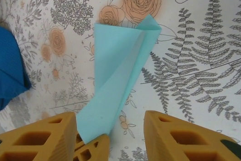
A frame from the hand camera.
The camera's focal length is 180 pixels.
What's the forward offset of the plane at pixel (120, 64) from the fingertips along the tool axis (cm)? Return JSON.
=> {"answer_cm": 8.6}
Estimate how far the plane at pixel (120, 64) sits to the left or right of the gripper tips. [cm] Return JSON. Use signs: + is left.
=> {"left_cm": -1.0}
